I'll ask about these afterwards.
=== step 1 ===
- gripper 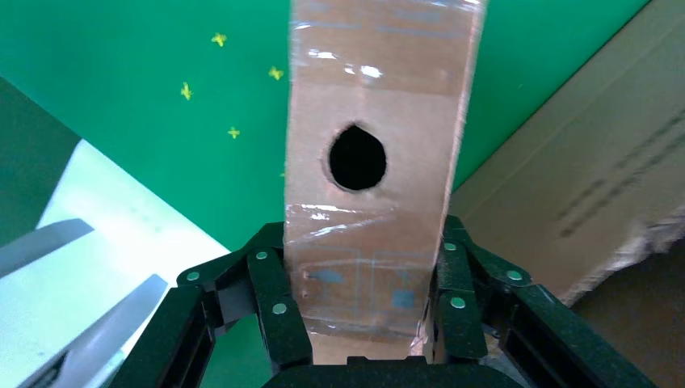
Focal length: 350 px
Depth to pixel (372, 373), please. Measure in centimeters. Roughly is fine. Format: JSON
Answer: {"estimate_cm": 7}
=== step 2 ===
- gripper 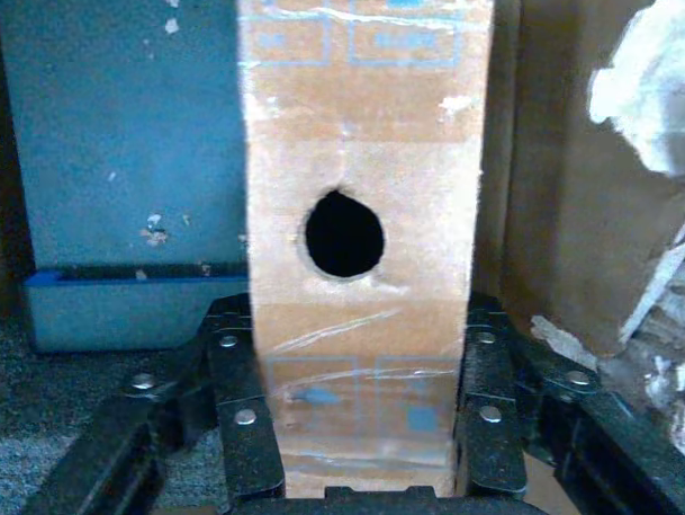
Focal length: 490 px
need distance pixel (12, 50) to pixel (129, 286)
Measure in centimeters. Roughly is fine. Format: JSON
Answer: {"estimate_cm": 12}
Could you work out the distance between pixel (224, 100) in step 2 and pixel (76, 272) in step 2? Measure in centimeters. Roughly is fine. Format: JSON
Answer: {"estimate_cm": 12}
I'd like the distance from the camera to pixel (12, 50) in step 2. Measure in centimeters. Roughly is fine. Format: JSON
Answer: {"estimate_cm": 22}
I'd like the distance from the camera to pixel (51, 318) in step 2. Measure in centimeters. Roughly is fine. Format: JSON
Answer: {"estimate_cm": 25}
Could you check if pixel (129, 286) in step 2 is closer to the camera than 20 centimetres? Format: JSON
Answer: {"estimate": false}
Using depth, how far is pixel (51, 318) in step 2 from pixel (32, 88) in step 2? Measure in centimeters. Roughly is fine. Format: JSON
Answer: {"estimate_cm": 11}
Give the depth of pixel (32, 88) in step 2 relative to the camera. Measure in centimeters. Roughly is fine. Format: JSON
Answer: {"estimate_cm": 23}
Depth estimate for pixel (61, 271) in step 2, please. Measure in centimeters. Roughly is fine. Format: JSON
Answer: {"estimate_cm": 25}
